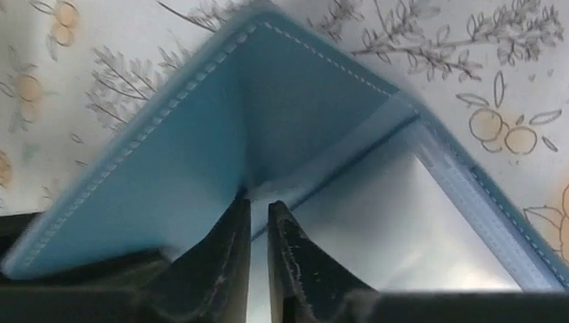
(1) Find the distance between the spot at pixel (452, 117) and the spot at pixel (429, 138). Give it in inches.
Solution: approx 0.4 inches
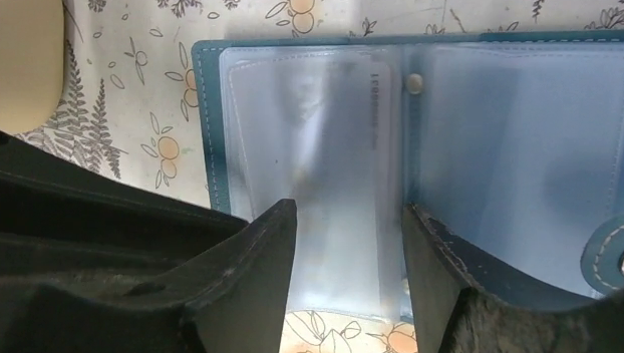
(2) Find the distance between the spot at pixel (403, 85) and the spot at pixel (310, 298). Give it in inches.
Solution: approx 3.7 inches
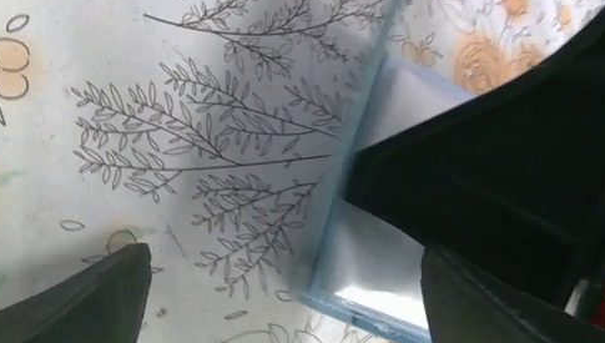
(3) Find the distance between the spot at pixel (260, 61) and the spot at pixel (489, 147). Give it in inches.
Solution: approx 3.2 inches
